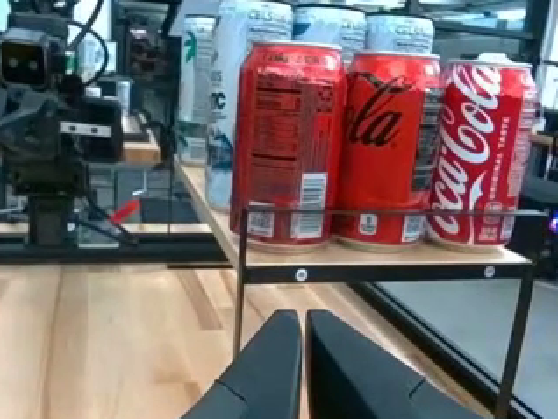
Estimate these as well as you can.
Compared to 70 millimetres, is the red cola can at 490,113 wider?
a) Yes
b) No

b

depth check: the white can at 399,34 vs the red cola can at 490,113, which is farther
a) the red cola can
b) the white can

b

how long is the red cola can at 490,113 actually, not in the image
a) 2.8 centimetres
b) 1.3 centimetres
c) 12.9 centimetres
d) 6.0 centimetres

c

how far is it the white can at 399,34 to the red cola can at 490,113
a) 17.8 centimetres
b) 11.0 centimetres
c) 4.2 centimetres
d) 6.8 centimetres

b

